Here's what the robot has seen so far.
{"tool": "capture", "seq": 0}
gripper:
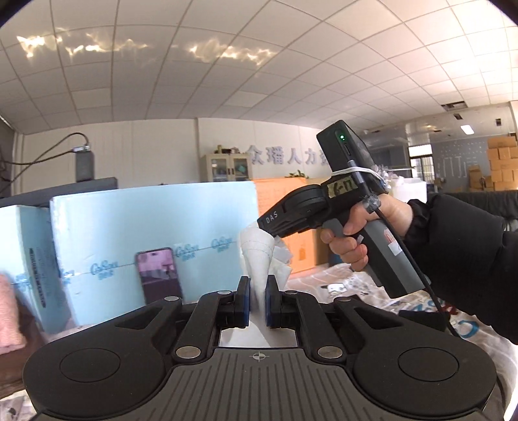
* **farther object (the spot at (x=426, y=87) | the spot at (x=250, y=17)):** spot at (x=426, y=87)
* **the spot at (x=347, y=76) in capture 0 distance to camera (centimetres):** 292
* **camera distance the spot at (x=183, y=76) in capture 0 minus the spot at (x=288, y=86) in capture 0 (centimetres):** -65
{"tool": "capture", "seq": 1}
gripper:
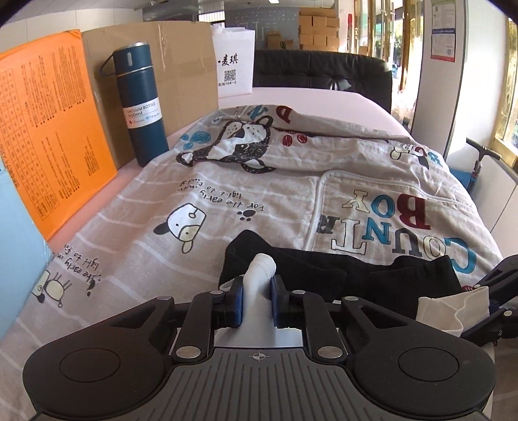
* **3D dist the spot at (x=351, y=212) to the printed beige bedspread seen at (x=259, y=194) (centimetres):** 11
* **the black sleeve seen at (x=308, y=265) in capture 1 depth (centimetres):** 20
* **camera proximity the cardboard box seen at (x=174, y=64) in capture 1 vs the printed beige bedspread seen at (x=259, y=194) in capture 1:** printed beige bedspread
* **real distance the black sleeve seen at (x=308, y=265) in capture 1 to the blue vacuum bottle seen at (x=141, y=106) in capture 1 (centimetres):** 35
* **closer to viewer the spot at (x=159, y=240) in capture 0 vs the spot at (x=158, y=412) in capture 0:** spot at (x=158, y=412) in capture 0
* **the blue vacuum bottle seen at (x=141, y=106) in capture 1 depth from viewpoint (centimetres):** 33
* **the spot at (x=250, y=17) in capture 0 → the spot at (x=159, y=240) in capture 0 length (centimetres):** 229
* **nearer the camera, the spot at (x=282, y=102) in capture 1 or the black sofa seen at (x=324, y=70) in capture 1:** spot at (x=282, y=102) in capture 1
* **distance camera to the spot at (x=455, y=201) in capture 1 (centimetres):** 26
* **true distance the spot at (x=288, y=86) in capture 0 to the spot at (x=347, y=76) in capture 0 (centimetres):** 92
